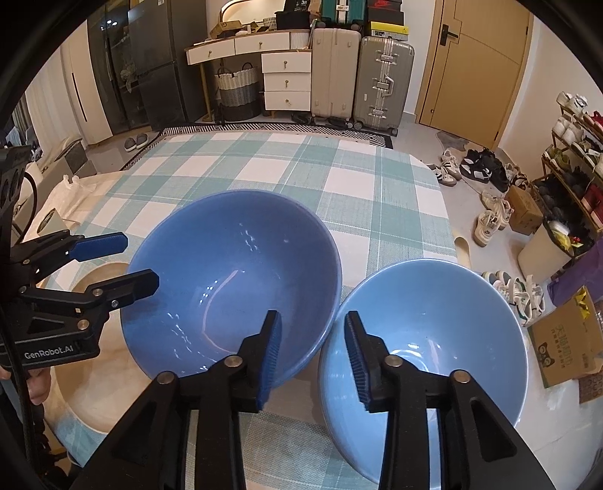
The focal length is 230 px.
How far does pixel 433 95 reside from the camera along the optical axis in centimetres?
154.9

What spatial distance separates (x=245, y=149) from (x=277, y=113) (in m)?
1.647

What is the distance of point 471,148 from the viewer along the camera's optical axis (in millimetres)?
1673

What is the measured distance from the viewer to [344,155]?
43.2cm

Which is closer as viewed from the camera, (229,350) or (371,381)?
(371,381)

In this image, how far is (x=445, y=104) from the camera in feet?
5.194

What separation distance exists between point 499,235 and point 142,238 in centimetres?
152.0

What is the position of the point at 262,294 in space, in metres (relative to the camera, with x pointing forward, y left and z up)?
(0.218, 0.048, -0.032)

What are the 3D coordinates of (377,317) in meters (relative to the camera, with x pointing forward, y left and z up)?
(0.184, -0.054, -0.047)

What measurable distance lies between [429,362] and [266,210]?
0.217 m

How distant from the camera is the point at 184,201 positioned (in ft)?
1.128

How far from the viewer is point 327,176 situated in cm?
38.4

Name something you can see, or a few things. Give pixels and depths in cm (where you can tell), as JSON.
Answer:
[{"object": "dark blue bowl", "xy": [234, 286], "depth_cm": 22.4}, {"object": "beige plate", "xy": [94, 362]}, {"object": "light blue bowl", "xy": [426, 339], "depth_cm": 20.1}, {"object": "cardboard box", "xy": [569, 339]}]

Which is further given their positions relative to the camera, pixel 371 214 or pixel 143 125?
pixel 143 125

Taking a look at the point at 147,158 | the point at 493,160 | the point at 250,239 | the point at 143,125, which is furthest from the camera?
the point at 143,125

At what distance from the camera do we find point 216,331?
19.9 cm

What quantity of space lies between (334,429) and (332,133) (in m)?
1.737

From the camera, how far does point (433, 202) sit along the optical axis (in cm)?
36.3
